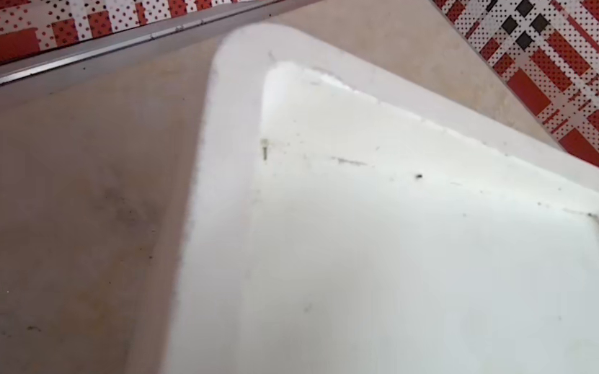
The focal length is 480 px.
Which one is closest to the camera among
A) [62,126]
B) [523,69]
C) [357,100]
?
[357,100]

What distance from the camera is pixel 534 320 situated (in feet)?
0.556

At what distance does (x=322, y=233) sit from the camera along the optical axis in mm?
142

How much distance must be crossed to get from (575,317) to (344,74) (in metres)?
0.128

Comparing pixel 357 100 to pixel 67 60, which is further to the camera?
pixel 67 60

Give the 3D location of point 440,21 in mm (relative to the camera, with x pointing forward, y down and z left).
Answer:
(662, -224, -204)

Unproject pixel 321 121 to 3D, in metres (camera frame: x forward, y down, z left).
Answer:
(0.147, -0.019, -0.008)

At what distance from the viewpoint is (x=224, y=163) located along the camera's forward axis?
4.32 inches

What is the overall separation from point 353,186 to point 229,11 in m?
0.447

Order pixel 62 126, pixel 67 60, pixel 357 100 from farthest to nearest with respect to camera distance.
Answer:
pixel 67 60, pixel 62 126, pixel 357 100

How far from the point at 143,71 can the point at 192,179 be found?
0.389m

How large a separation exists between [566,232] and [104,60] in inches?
16.15

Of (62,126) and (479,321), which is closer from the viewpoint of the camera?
(479,321)

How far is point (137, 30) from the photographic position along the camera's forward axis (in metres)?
0.499

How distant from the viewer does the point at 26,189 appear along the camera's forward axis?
38.3 centimetres

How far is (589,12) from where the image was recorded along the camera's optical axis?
23.19 inches

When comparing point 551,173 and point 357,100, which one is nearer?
point 357,100

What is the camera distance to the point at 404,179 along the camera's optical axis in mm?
168

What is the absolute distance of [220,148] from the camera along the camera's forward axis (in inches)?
4.38

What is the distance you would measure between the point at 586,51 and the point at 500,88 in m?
0.126

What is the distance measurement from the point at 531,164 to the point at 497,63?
614 mm

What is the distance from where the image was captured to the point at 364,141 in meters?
0.156

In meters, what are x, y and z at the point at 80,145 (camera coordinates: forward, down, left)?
(0.411, -0.034, 0.171)
